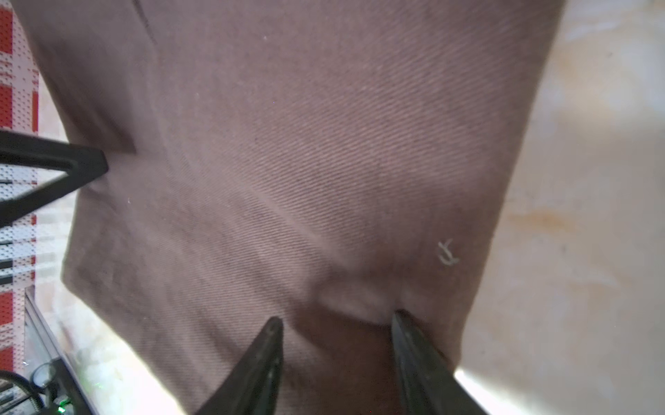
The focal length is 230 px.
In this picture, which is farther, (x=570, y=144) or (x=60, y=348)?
(x=60, y=348)

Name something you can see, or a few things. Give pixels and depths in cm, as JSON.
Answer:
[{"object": "fabric", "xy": [288, 143], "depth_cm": 9.1}]

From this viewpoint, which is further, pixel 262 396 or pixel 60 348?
pixel 60 348

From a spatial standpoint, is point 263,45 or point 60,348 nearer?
point 263,45

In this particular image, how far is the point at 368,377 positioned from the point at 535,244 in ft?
0.277

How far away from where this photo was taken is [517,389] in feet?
0.287

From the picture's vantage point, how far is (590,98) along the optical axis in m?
0.073

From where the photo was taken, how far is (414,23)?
69mm

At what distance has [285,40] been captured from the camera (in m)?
0.086

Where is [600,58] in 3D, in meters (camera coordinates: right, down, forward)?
(0.082, -0.042, 0.071)

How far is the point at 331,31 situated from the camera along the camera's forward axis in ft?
0.257

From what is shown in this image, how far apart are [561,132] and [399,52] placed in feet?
0.195

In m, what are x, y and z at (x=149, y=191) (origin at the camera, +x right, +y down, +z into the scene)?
(-0.117, -0.008, 0.149)

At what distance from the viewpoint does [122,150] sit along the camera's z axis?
0.157 metres

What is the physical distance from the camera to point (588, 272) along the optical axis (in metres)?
0.077

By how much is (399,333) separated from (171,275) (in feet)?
0.453

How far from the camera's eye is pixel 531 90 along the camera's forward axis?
0.242ft

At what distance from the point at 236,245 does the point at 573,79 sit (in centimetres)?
14.5
